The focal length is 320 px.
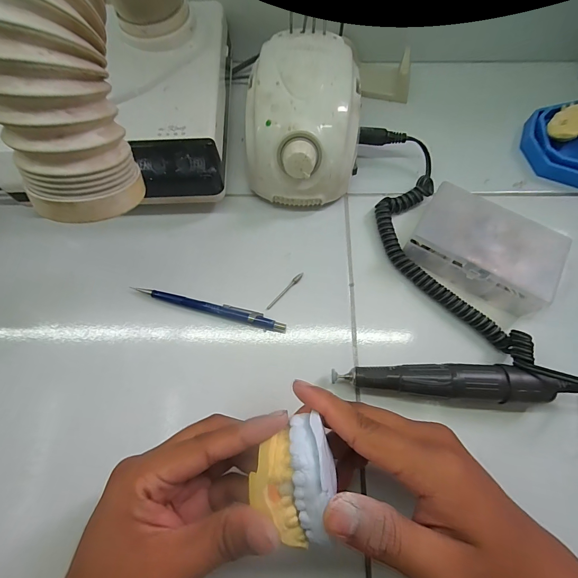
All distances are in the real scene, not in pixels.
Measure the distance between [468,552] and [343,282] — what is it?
197 mm

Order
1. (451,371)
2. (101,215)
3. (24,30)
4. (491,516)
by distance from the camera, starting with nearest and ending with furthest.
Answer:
1. (24,30)
2. (491,516)
3. (101,215)
4. (451,371)

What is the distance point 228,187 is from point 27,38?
0.623 feet

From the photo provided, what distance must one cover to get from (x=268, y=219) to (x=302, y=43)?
15.5 cm

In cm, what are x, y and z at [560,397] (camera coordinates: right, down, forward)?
(21.5, 8.6, 25.4)

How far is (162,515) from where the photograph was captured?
0.528 ft

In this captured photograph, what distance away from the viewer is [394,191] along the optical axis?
12.86 inches

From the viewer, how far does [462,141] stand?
36.5 cm

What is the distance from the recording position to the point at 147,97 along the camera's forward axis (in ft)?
0.908

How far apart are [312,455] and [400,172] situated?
0.286m

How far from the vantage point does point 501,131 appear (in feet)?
1.174

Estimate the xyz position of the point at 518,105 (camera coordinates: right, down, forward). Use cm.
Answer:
(26.9, -21.5, 37.5)

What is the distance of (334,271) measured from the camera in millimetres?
303

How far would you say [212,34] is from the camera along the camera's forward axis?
30.4cm

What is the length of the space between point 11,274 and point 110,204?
24.6 cm

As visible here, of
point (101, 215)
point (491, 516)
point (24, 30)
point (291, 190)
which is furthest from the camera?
point (291, 190)

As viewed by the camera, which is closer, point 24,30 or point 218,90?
point 24,30

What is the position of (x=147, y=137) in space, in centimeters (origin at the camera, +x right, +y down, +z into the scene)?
(-11.5, -12.3, 25.9)

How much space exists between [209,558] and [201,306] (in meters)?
0.175

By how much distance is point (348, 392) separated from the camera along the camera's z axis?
26.0 cm

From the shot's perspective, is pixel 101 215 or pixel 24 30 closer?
pixel 24 30

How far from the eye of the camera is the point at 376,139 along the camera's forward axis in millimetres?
315

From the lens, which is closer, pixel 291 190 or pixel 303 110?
pixel 303 110
